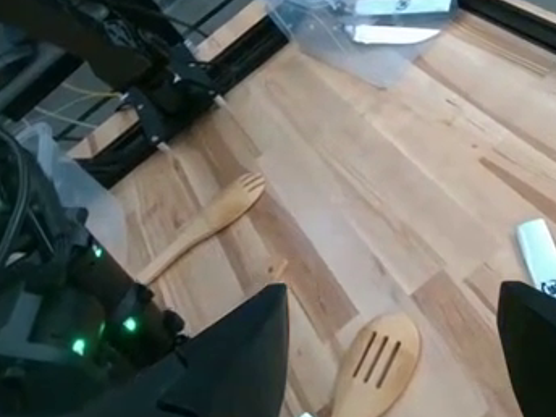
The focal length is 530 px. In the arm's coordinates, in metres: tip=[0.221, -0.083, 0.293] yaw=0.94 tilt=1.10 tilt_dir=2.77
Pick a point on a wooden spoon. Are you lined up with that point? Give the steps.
Wooden spoon: pixel (380, 359)
Going straight down, the gripper lands: below the picture
Offset right in the picture ~ -0.133 m
Offset up in the picture ~ 0.121 m
Picture right, in the arm's axes = (cos(yaw), sin(yaw)) = (cos(0.94), sin(0.94)) = (0.590, 0.808)
Picture up, in the arm's axes = (-sin(yaw), cos(yaw)) = (-0.808, 0.590)
Move = offset right * picture right + offset up * picture up = -0.133 * (0.590, 0.808) + 0.121 * (-0.808, 0.590) = (-0.176, -0.036) m
New position = tip + move = (0.221, -0.083) + (-0.176, -0.036) = (0.045, -0.119) m
Distance to move = sqrt((-0.176)**2 + (-0.036)**2) = 0.180 m
Lined up (within 0.02 m)? 0.180 >= 0.02, so no
